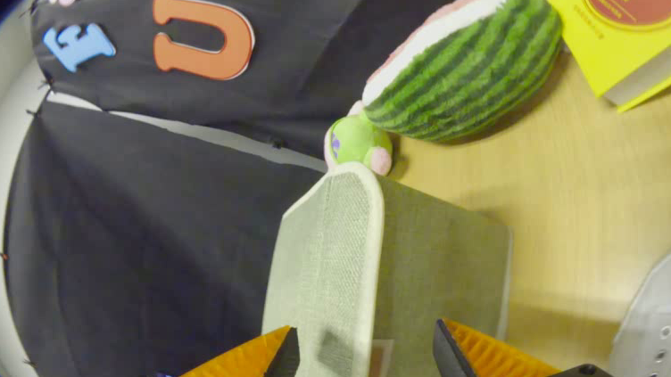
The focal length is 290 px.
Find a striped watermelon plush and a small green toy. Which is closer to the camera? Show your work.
Striped watermelon plush: pixel (461, 73), depth ≈ 22.7 cm
Small green toy: pixel (358, 143), depth ≈ 44.7 cm
Compare the depths: 22.7 < 44.7
Answer: striped watermelon plush
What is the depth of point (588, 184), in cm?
18.6
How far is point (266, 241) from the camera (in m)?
0.973
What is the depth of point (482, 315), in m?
0.199
